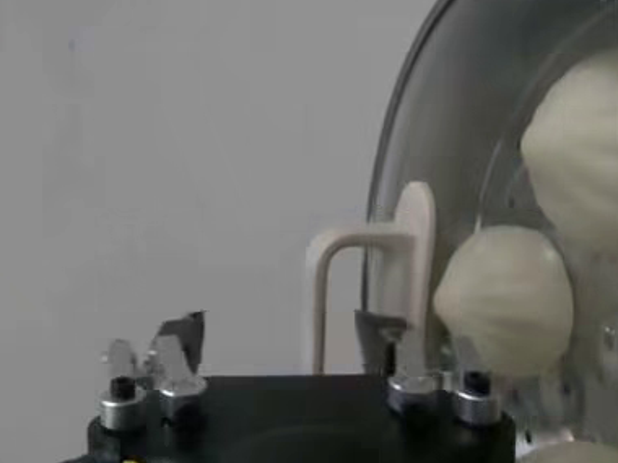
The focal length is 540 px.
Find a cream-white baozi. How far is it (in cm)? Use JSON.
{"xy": [504, 289], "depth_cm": 26.0}
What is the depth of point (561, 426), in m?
0.26
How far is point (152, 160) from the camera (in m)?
0.50
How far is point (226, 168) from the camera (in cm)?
50.1
